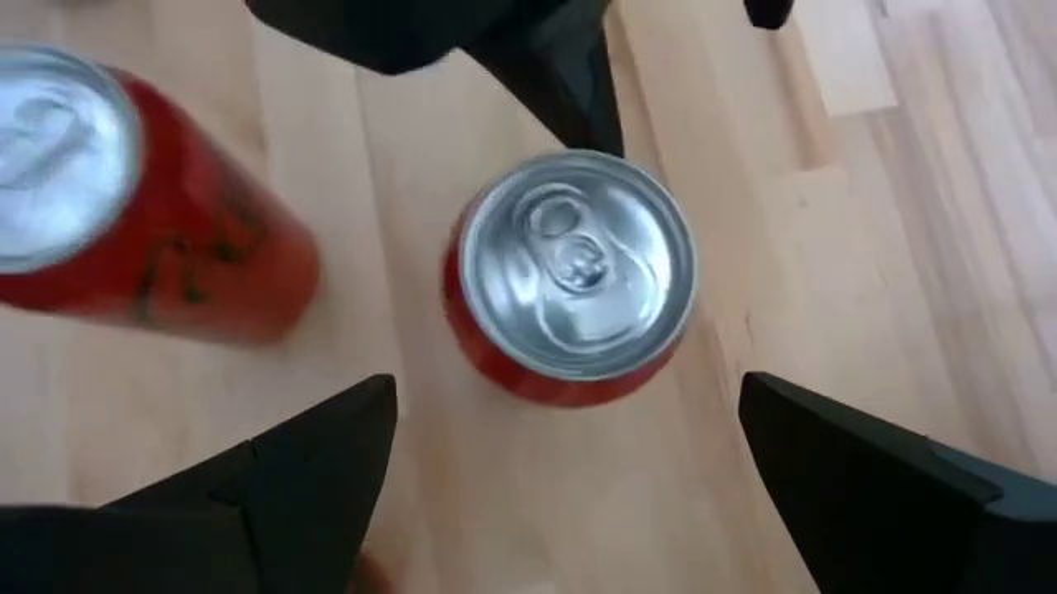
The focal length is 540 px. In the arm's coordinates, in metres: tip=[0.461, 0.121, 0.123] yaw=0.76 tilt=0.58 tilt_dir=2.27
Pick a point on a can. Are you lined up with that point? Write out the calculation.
Can: at (570, 258)
Going straight down, the gripper lands at: (573, 392)
Offset right in the picture ≈ 0.000 m
Offset up in the picture ≈ 0.029 m
Picture right, in the arm's axes = (cos(yaw), sin(yaw)) = (cos(0.76), sin(0.76)) = (0.725, 0.689)
Picture up, in the arm's axes = (-sin(yaw), cos(yaw)) = (-0.689, 0.725)
Move = offset right × picture right + offset up × picture up = 0.000 × (0.725, 0.689) + 0.029 × (-0.689, 0.725) = (-0.020, 0.021) m
New position = tip + move = (0.461, 0.121) + (-0.020, 0.021) = (0.441, 0.142) m
Distance to move = √((-0.020)² + 0.021²) = 0.029 m
Lined up (within 0.02 m)? 0.029 ≥ 0.02, so no
